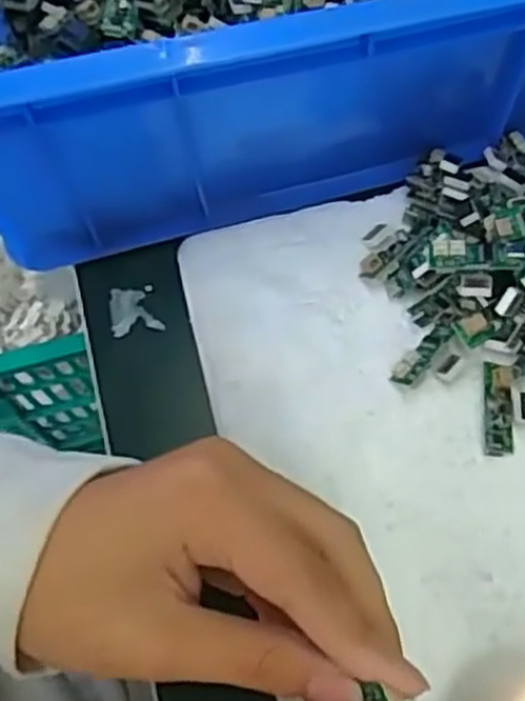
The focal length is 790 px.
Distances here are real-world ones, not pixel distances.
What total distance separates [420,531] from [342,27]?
0.20 m

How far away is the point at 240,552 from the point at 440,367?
0.435 feet

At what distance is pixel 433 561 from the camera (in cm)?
31.4

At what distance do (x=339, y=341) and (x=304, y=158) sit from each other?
9.0 centimetres

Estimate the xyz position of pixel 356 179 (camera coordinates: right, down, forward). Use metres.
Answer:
(0.047, -0.085, 0.385)

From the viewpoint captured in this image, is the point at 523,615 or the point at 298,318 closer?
the point at 523,615

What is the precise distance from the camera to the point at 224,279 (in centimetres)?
36.7

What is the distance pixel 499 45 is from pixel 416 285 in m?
0.11

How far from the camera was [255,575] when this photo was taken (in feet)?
0.80

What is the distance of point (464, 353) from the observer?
0.33m

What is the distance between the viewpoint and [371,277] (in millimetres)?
351

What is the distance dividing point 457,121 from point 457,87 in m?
0.03

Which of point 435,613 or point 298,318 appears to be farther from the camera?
point 298,318

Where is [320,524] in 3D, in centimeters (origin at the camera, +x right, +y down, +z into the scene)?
(2.0, 5.6, 26.2)

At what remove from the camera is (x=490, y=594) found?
1.009 feet

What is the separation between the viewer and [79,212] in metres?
0.36

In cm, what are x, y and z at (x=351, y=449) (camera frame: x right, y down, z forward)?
(3.9, 4.1, 33.3)

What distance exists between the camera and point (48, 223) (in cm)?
36.0

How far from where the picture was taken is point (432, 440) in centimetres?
32.8
